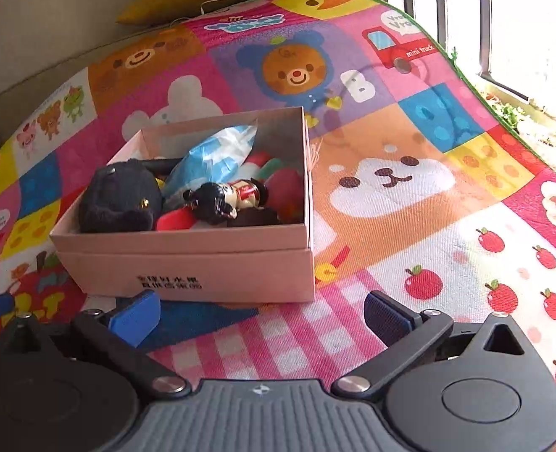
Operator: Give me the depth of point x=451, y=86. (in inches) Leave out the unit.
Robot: 15.2
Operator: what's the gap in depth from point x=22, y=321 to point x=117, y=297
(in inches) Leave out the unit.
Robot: 6.5
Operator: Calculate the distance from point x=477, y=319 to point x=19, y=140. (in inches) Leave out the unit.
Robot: 26.5
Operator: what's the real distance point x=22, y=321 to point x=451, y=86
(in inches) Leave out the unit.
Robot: 20.5
